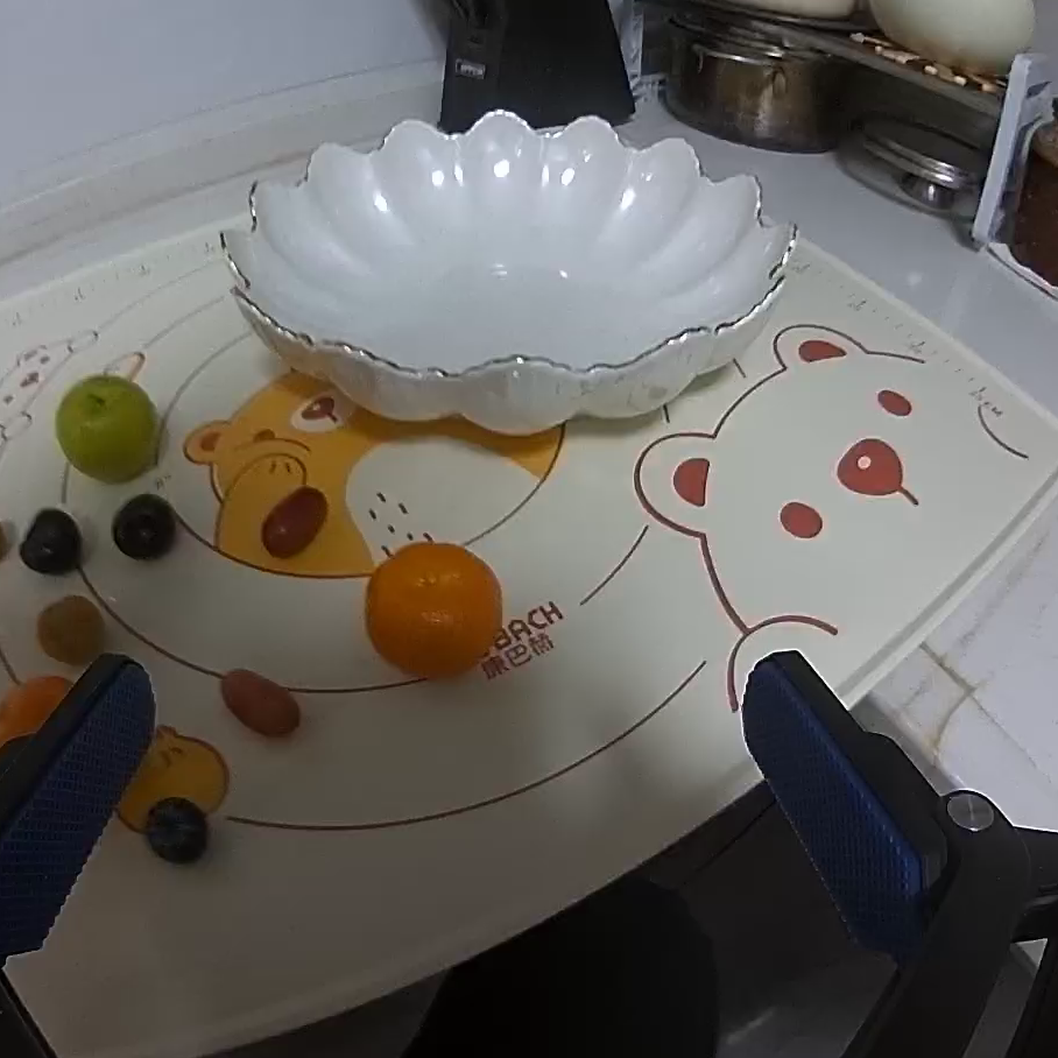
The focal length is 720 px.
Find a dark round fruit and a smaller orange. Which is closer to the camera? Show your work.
Dark round fruit: pixel (142, 527), depth ≈ 26.9 cm
Smaller orange: pixel (434, 600), depth ≈ 22.5 cm
Compare the depths: 22.5 < 26.9
Closer: smaller orange
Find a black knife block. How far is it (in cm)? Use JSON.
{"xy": [543, 58], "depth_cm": 54.0}
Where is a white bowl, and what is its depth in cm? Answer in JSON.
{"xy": [517, 279], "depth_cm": 41.3}
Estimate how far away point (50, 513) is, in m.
0.270
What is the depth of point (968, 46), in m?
0.398
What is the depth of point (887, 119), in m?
0.541
